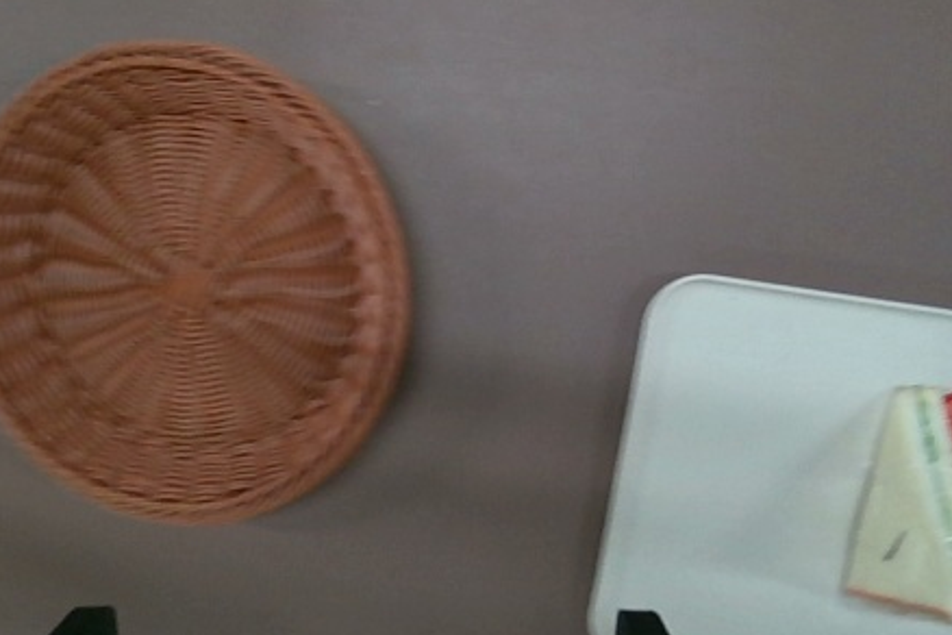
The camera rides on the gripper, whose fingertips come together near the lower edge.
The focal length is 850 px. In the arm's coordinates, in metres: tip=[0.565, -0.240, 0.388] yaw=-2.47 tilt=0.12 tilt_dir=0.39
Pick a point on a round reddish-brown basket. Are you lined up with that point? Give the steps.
Round reddish-brown basket: pixel (177, 279)
Where the gripper would land: (482, 348)
Offset right in the picture ≈ -0.199 m
Offset up in the picture ≈ 0.046 m
Picture right, in the arm's axes = (cos(yaw), sin(yaw)) = (cos(-2.47), sin(-2.47)) = (-0.783, -0.622)
Picture up, in the arm's axes = (-sin(yaw), cos(yaw)) = (0.622, -0.783)
Move = offset right · picture right + offset up · picture up = -0.199 · (-0.783, -0.622) + 0.046 · (0.622, -0.783) = (0.184, 0.088) m
New position = tip + move = (0.565, -0.240) + (0.184, 0.088) = (0.749, -0.152) m
Distance to move = √(0.184² + 0.088²) = 0.204 m
Lined up (within 0.02 m)? 0.204 ≥ 0.02, so no
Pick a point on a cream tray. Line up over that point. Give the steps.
Cream tray: pixel (757, 468)
Where the gripper would land: (482, 348)
Offset right in the picture ≈ 0.178 m
Offset up in the picture ≈ -0.077 m
Picture right, in the arm's axes = (cos(yaw), sin(yaw)) = (cos(-2.47), sin(-2.47)) = (-0.783, -0.622)
Picture up, in the arm's axes = (-sin(yaw), cos(yaw)) = (0.622, -0.783)
Move = offset right · picture right + offset up · picture up = 0.178 · (-0.783, -0.622) + (-0.077) · (0.622, -0.783) = (-0.187, -0.050) m
New position = tip + move = (0.565, -0.240) + (-0.187, -0.050) = (0.378, -0.290) m
Distance to move = √((-0.187)² + (-0.050)²) = 0.194 m
Lined up to begin with (within 0.02 m)? 0.194 ≥ 0.02, so no
